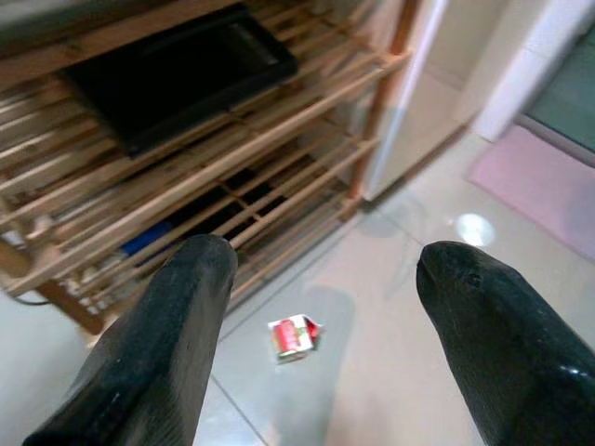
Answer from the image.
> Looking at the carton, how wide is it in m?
0.096
